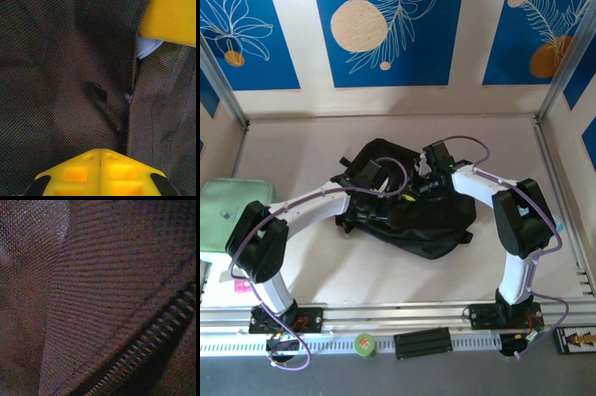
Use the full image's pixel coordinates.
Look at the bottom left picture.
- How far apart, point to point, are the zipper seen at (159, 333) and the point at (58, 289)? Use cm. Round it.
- They're about 3 cm apart.
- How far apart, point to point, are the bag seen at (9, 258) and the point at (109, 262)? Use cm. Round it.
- They're about 6 cm apart.
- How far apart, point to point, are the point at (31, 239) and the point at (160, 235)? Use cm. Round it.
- They're about 6 cm apart.
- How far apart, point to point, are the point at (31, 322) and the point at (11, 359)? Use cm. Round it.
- They're about 3 cm apart.
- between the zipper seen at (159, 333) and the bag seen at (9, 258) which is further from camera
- The bag, I'd say.
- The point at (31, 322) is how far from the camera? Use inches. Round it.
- Around 5 in.
